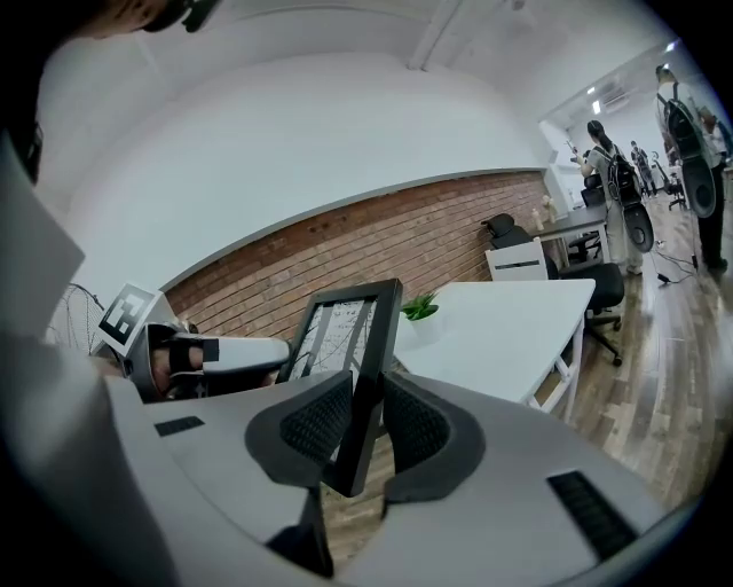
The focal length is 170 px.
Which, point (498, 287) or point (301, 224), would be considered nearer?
point (498, 287)

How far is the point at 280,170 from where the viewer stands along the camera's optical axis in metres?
0.744

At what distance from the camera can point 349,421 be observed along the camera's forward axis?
0.098 metres

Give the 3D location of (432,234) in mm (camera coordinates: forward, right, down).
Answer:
(1101, 431, -370)

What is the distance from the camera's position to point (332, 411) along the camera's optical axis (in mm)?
82

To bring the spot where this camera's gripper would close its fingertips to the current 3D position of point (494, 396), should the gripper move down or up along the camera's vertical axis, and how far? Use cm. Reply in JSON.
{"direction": "down", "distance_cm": 14.0}

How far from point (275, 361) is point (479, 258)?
1.442 metres

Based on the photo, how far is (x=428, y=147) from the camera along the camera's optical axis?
961mm

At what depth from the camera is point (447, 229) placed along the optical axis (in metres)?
1.130

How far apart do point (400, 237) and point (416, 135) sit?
754 millimetres

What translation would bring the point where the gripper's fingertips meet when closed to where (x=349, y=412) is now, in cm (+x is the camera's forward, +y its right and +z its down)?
(-0.8, -0.5, 2.7)

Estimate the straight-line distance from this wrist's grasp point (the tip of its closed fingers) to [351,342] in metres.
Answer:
0.023

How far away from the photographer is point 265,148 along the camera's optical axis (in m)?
0.713

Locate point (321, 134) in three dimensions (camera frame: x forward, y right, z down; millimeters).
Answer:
(791, -272, -896)

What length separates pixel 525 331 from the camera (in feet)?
1.125

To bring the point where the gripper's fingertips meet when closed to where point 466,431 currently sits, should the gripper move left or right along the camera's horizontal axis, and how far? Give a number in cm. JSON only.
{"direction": "right", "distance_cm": 4.1}

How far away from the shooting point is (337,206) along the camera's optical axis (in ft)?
2.912

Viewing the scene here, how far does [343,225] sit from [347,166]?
12.98 inches

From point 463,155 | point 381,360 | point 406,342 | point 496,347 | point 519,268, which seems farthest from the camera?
point 463,155

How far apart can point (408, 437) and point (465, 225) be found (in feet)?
4.677

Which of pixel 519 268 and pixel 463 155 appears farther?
pixel 463 155

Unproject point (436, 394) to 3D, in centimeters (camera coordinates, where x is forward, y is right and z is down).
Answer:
(7.3, 3.3, 5.1)

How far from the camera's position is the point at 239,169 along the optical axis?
2.249 ft

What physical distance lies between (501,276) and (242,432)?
1302 millimetres

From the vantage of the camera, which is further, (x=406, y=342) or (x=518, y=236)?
(x=518, y=236)

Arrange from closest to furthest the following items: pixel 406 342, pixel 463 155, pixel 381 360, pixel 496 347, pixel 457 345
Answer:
pixel 381 360 < pixel 496 347 < pixel 457 345 < pixel 406 342 < pixel 463 155

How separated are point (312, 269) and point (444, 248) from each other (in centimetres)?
87.6
